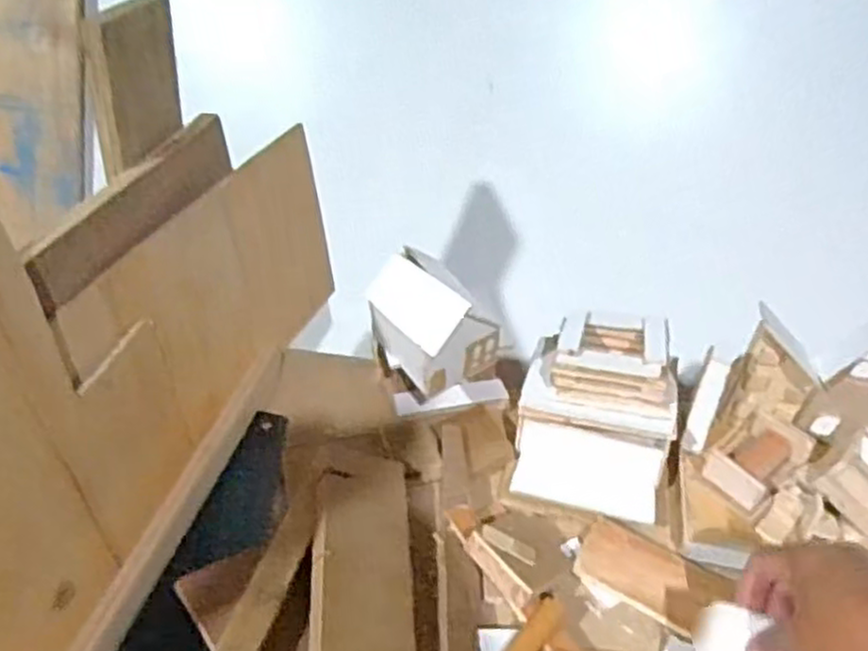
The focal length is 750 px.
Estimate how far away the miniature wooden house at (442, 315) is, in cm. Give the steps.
Edges: (385, 265), (490, 377)
Real size ≈ 12.9 cm
Apparent size = √((490 - 385)² + (377 - 265)²) = 154 px
Depth = focal length × real size / apparent size = 750 × 12.9 / 154 = 62.8 cm
